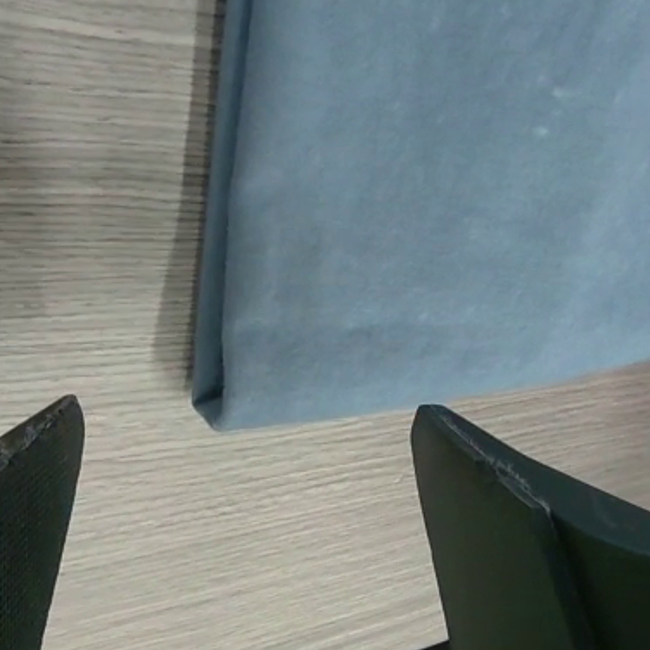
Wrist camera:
How far does the hand need to go straight ahead to be even with the grey-blue cloth seen at column 505, row 127?
8.1 cm
Should you shift left or right to be lined up with the grey-blue cloth seen at column 505, row 127?
right
